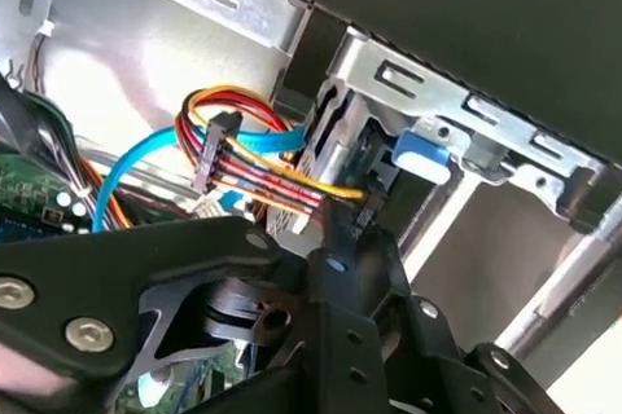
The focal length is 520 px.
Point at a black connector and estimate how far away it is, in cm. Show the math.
Position in the image: (224, 127)
Opposite edges: (193, 187), (230, 112)
Size in the image = sqrt((230 - 193)^2 + (187 - 112)^2) = 84 px
Real size ≈ 2.5 cm
Distance = focal length * real size / size in the image = 520 * 2.5 / 84 = 15.5 cm
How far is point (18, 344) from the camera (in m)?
0.067
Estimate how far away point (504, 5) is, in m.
0.112
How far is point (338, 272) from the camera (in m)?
0.127
